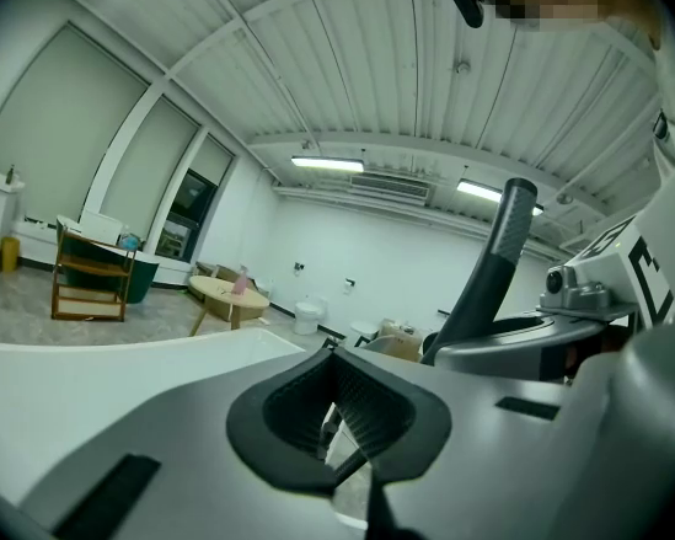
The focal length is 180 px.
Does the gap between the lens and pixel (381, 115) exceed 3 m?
no

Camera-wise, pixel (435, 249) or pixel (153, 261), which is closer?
pixel (153, 261)

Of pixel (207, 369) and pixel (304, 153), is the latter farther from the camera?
yes

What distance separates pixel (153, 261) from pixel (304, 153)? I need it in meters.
around 2.86 m

